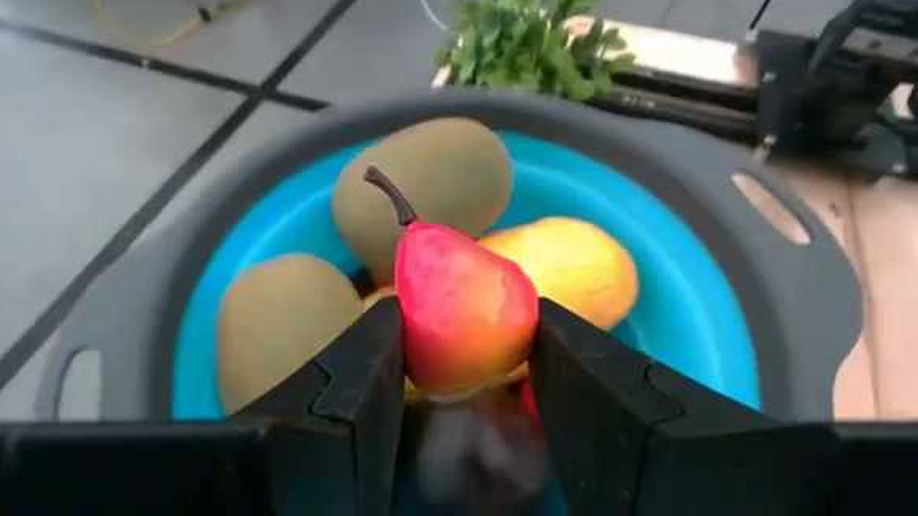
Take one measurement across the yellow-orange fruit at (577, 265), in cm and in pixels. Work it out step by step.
Physical size ≈ 5.3 cm
Opposite edges: (508, 228), (635, 296)
Size in the image = √((635 − 508)² + (296 − 228)²) = 144 px
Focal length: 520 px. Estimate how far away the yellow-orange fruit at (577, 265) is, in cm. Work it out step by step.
Distance = focal length × physical size ÷ size in the image = 520 × 5.3 ÷ 144 = 19.1 cm
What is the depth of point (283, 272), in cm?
16.9
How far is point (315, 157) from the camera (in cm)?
21.0
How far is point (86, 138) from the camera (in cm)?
181.0
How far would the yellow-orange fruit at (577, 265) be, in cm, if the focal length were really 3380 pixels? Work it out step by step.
Distance = focal length × physical size ÷ size in the image = 3380 × 5.3 ÷ 144 = 124.4 cm
